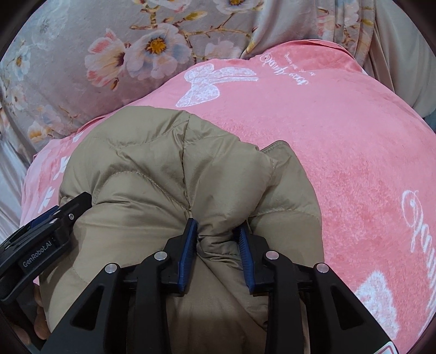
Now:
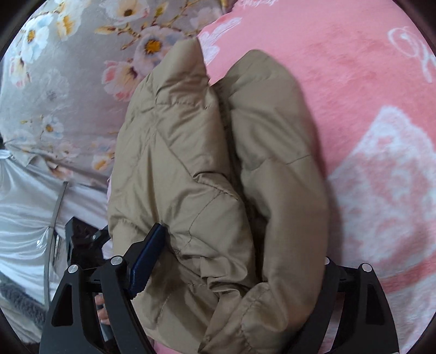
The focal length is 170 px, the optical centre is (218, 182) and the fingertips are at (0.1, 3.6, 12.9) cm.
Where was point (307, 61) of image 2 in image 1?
[329, 191]
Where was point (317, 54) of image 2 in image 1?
[339, 187]
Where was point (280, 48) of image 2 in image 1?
[302, 152]
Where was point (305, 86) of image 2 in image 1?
[323, 226]
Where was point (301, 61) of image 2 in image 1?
[323, 187]
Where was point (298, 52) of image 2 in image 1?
[321, 172]
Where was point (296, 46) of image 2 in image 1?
[320, 161]
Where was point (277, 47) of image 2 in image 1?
[298, 147]
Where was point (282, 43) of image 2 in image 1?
[305, 147]
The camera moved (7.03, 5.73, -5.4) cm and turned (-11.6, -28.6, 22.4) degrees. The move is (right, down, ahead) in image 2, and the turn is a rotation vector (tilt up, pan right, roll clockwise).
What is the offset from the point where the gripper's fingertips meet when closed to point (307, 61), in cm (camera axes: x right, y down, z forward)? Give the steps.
Match in image 1: (329, 191)
Lens distortion: large, but it mostly cancels out here
Corrected for the turn = (329, 191) rotated by (11.6, 28.6, -22.4) degrees = (526, 43)
Disparity in x = 526 − 307 = 219 px
Pixels from centre = 526 − 218 = 308 px
Depth = (focal length × move right − pixels from centre × move ahead) / disparity = (170 × 7.03 − 308 × (-5.4)) / 219 = (1195.1 − (-1663.2)) / 219 = 2858.3 / 219 = 13.1 cm
Right of the camera ≈ 9.9 cm
Down from the camera ≈ -13.3 cm
Offset = (right, down, depth) − fingertips = (9.9, -13.3, 13.1) − (0.1, 3.6, 12.9) = (9.8, -16.9, 0.2) cm
Would closing now pinch that exact spot? no
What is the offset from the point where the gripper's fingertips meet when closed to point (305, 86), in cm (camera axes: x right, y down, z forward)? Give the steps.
Match in image 1: (323, 226)
Lens distortion: large, but it mostly cancels out here
Corrected for the turn = (323, 226) rotated by (11.6, 28.6, -22.4) degrees = (522, 111)
Disparity in x = 522 − 305 = 217 px
Pixels from centre = 522 − 218 = 304 px
Depth = (focal length × move right − pixels from centre × move ahead) / disparity = (170 × 7.03 − 304 × (-5.4)) / 217 = (1195.1 − (-1641.6)) / 217 = 2836.7 / 217 = 13.1 cm
Right of the camera ≈ 8.6 cm
Down from the camera ≈ -9.4 cm
Offset = (right, down, depth) − fingertips = (8.6, -9.4, 13.1) − (0.1, 3.6, 12.9) = (8.5, -13.0, 0.2) cm
Would closing now pinch that exact spot? no
